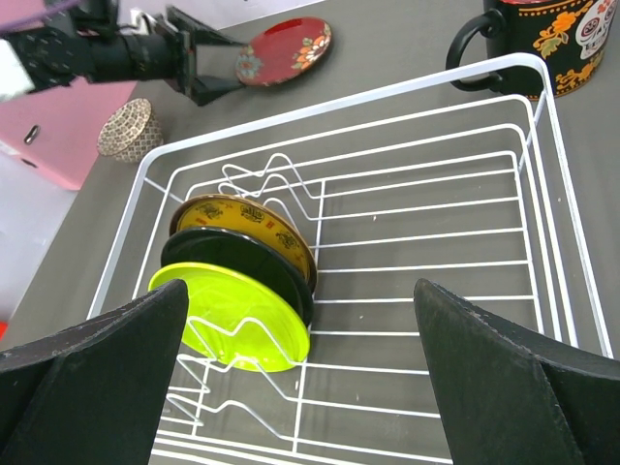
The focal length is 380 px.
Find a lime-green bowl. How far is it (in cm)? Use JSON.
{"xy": [246, 327], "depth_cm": 32.9}
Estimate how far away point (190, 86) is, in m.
0.514
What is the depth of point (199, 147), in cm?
59.2
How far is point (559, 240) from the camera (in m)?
0.316
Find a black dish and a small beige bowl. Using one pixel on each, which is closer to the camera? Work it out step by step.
Black dish: pixel (250, 256), depth ≈ 31.0 cm
Small beige bowl: pixel (129, 129), depth ≈ 59.4 cm
Depths: 31.0 < 59.4
Answer: black dish
